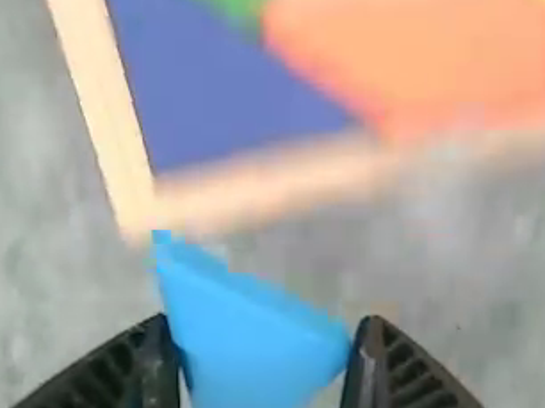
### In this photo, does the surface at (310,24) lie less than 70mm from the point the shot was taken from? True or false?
False

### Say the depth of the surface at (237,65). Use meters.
0.16m

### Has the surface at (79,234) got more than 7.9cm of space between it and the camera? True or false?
True

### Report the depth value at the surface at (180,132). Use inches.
6in

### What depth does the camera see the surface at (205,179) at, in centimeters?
17cm

